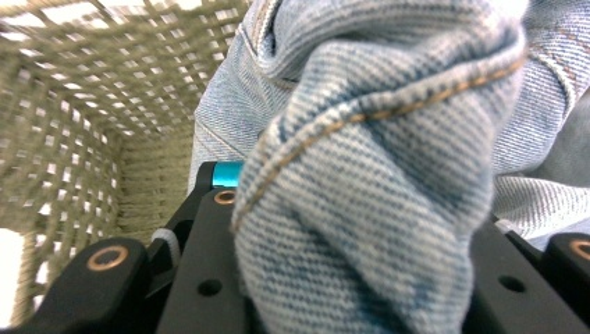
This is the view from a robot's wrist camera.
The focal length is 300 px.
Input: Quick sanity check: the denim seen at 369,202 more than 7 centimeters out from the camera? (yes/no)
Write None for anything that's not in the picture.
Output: no
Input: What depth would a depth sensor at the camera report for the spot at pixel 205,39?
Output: Depth: 17.6 centimeters.
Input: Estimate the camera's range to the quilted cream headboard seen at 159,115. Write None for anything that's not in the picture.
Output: None
